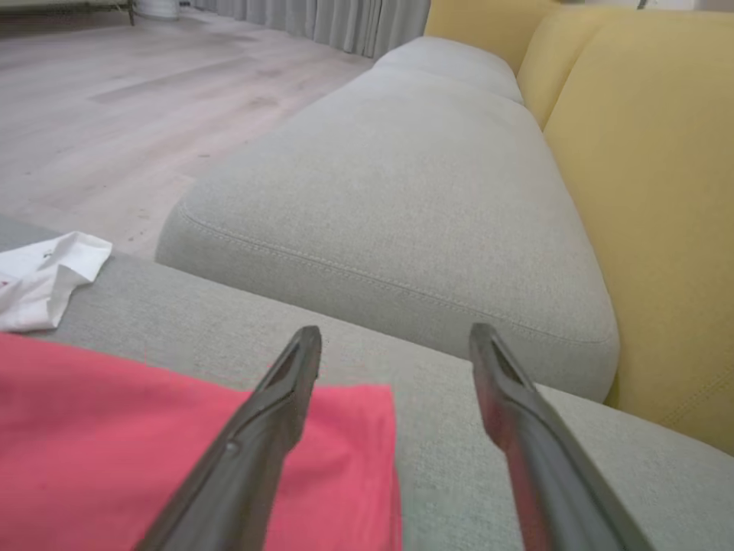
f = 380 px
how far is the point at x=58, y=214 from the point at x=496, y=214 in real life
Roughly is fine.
They're about 97 centimeters apart.

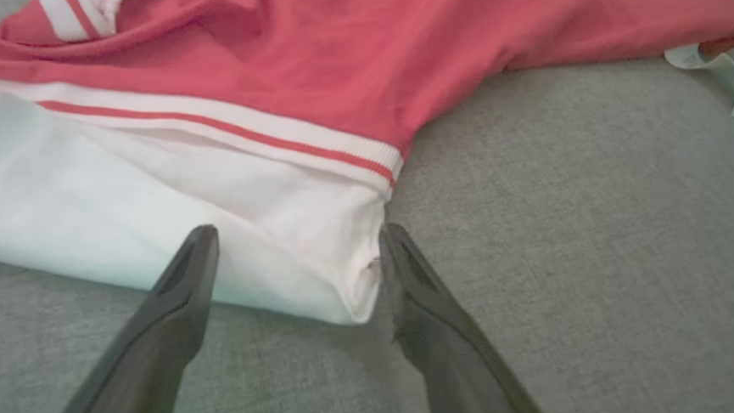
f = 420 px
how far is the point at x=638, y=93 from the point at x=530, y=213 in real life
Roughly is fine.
They're about 11 centimeters apart.

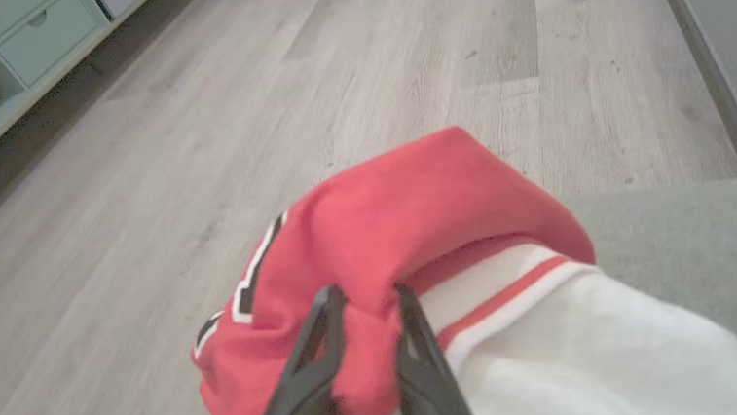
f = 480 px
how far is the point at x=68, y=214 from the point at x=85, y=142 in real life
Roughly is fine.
They're about 39 centimeters apart.

